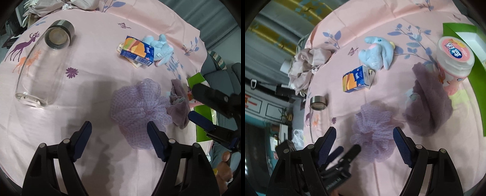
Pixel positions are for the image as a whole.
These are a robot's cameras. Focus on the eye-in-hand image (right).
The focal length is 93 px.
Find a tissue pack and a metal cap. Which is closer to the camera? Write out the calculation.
Tissue pack: pixel (357, 79), depth ≈ 21.7 cm
Metal cap: pixel (319, 103), depth ≈ 30.3 cm
Depths: 21.7 < 30.3
Closer: tissue pack
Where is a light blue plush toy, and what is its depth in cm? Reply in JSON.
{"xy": [377, 52], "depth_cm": 18.6}
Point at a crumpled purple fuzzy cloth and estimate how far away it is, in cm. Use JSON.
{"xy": [428, 108], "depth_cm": 13.2}
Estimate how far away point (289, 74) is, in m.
0.448
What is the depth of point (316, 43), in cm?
42.3
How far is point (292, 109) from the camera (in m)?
1.732
